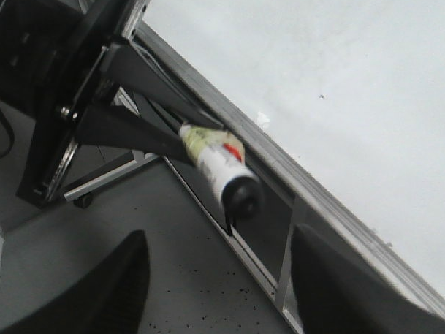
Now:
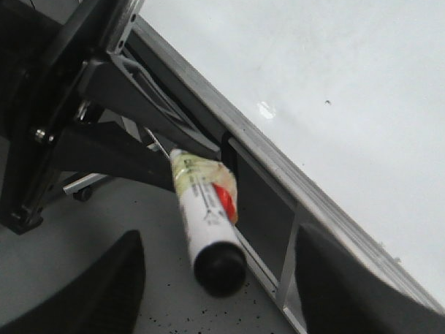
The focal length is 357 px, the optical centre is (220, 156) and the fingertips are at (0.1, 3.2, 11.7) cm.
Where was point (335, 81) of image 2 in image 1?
[328, 76]
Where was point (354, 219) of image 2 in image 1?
[348, 207]
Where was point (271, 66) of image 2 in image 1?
[268, 64]
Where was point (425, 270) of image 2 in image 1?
[415, 253]
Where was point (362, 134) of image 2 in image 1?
[354, 126]
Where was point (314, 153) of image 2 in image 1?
[309, 145]
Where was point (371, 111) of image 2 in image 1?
[363, 104]
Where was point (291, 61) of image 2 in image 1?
[286, 58]
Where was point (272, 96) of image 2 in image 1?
[268, 92]
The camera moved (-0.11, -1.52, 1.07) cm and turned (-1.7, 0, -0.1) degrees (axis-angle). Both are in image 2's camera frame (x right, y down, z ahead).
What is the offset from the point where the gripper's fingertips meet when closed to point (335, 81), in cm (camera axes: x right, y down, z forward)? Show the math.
Same point in image 1: (328, 76)
Lens distortion: small
With the camera's turn undone = (328, 76) rotated by (1.7, 0, 0.1) degrees = (329, 65)
Disparity in y = 65 − 81 = -16 px
Pixels from centre = 65 − 156 = -91 px
Depth = (focal length × move down − pixels from centre × move ahead) ÷ disparity = (357 × (-1.52) − (-91) × 1.07) ÷ (-16) = (-542.64 − (-97.37)) ÷ (-16) = -445.27 ÷ (-16) = 27.8 cm
Right of the camera = (x − centre x) × depth ÷ focal length = (335 − 220) × 27.8 ÷ 357 = 9.0 cm
Down from the camera = (y − centre y) × depth ÷ focal length = (81 − 156) × 27.8 ÷ 357 = -5.8 cm
From the fingertips = (right, down, depth) − fingertips = (9.0, -5.8, 27.8) − (0.1, 3.2, 11.7) = (8.9, -9.0, 16.1) cm
Between the fingers? no
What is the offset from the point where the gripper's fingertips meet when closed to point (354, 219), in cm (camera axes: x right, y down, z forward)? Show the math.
Same point in image 1: (348, 207)
Lens distortion: small
With the camera's turn undone = (348, 207) rotated by (1.7, 0, 0.1) degrees = (347, 196)
Disparity in y = 196 − 219 = -23 px
Pixels from centre = 196 − 156 = 40 px
Depth = (focal length × move down − pixels from centre × move ahead) ÷ disparity = (357 × (-1.52) − 40 × 1.07) ÷ (-23) = (-542.64 − 42.8) ÷ (-23) = -585.44 ÷ (-23) = 25.5 cm
Right of the camera = (x − centre x) × depth ÷ focal length = (354 − 220) × 25.5 ÷ 357 = 9.6 cm
Down from the camera = (y − centre y) × depth ÷ focal length = (219 − 156) × 25.5 ÷ 357 = 4.5 cm
From the fingertips = (right, down, depth) − fingertips = (9.6, 4.5, 25.5) − (0.1, 3.2, 11.7) = (9.5, 1.3, 13.8) cm
Between the fingers? no
